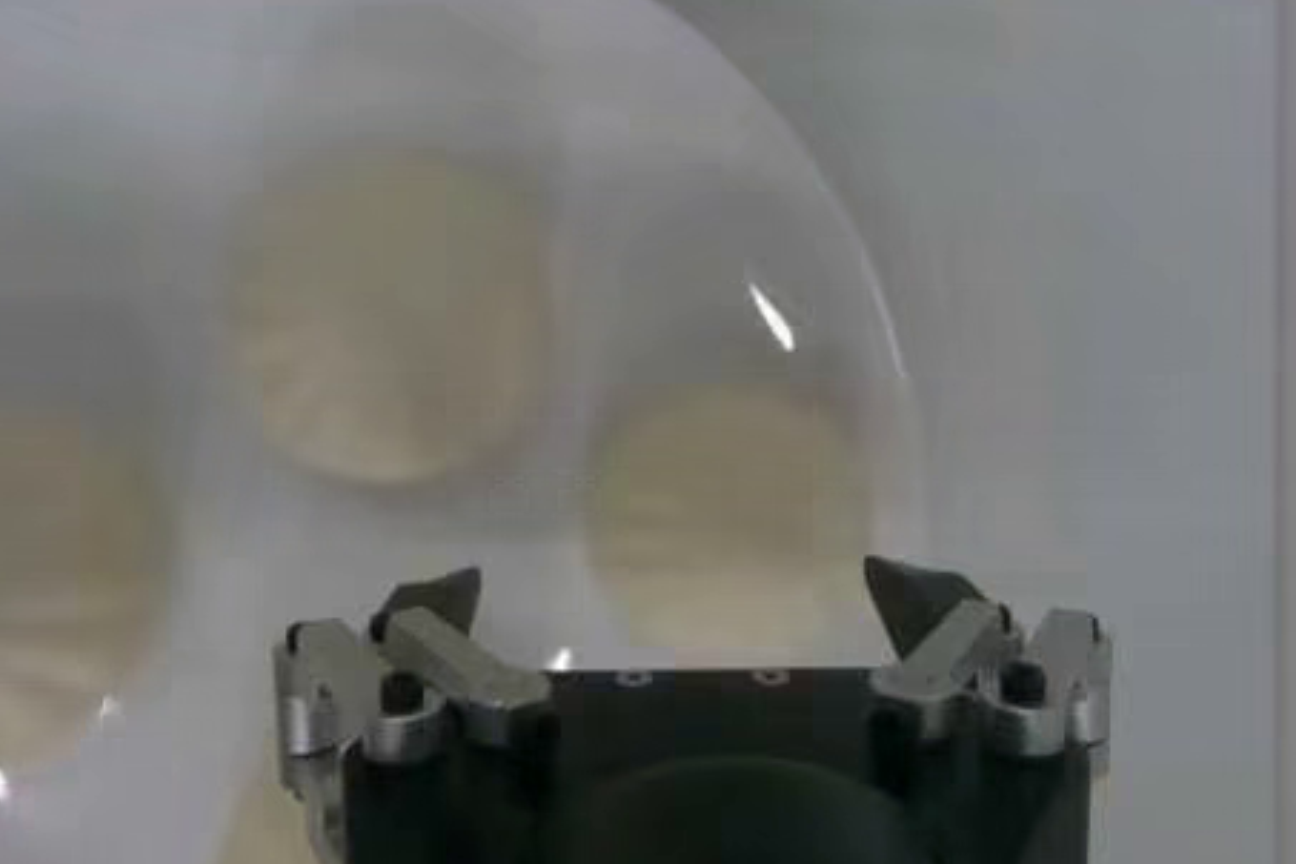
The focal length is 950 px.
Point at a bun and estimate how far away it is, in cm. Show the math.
Position in the image: (396, 318)
Opposite edges: (390, 150), (390, 484)
Span in pixels = 484 − 150 = 334 px
Physical span ≈ 8.7 cm
Distance = focal length × physical span ÷ span in pixels = 950 × 8.7 ÷ 334 = 24.7 cm
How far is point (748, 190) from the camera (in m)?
0.27
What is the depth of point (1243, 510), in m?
0.36
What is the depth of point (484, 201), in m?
0.25
